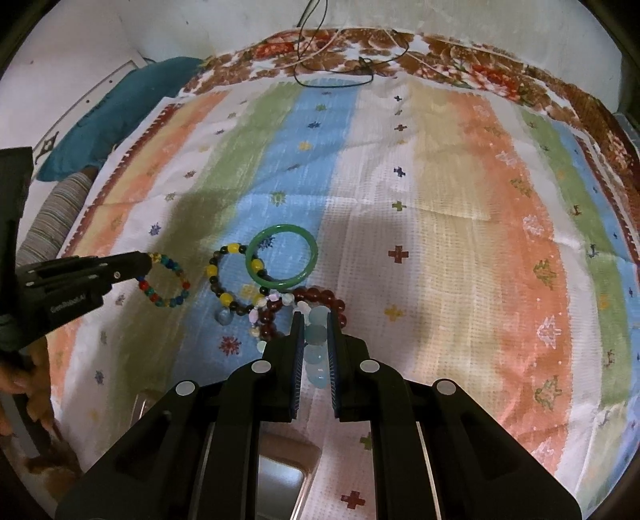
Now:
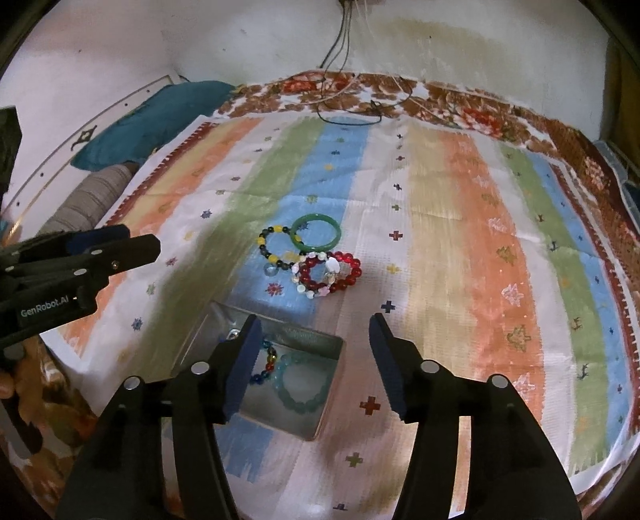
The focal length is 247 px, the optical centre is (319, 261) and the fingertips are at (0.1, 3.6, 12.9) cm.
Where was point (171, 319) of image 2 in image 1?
[123, 383]
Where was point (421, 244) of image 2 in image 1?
[436, 267]
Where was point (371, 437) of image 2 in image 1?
out of view
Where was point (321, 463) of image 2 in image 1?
out of view
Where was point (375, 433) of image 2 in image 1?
out of view
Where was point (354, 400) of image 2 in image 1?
[334, 493]
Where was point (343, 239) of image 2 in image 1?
[320, 263]
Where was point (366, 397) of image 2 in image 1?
[349, 491]
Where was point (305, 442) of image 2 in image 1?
out of view
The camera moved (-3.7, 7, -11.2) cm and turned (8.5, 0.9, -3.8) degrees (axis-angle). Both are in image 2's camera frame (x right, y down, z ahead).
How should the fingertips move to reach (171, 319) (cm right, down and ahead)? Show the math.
In image 1: (123, 383)
Lens distortion: too large to triangulate
Estimated depth ~ 28.4 cm
Right of the camera ~ -20.1 cm
Down from the camera ~ 7.8 cm
From the fingertips = (right, down, depth) - fingertips = (-20.1, 7.8, 28.4) - (0.1, 3.6, 12.9) = (-20.2, 4.2, 15.5) cm
Would the fingertips close on that exact spot? no
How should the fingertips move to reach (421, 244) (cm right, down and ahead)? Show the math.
In image 1: (436, 267)
Lens distortion: small
Corrected for the turn = (436, 267) rotated by (-8.5, -0.9, 3.8) degrees = (431, 312)
Shift in y = 312 - 244 = 68 px
Pixels from centre = 312 - 261 = 51 px
Depth = (focal length * move down - pixels from centre * move ahead) / shift = (247 * 7 - 51 * (-11.2)) / 68 = (1729 - (-571.2)) / 68 = 2300.2 / 68 = 33.8 cm
Right of the camera ~ 14.9 cm
Down from the camera ~ -2.5 cm
From the fingertips = (right, down, depth) - fingertips = (14.9, -2.5, 33.8) - (0.1, 3.6, 12.9) = (14.8, -6.1, 20.9) cm
Would the fingertips close on that exact spot? no
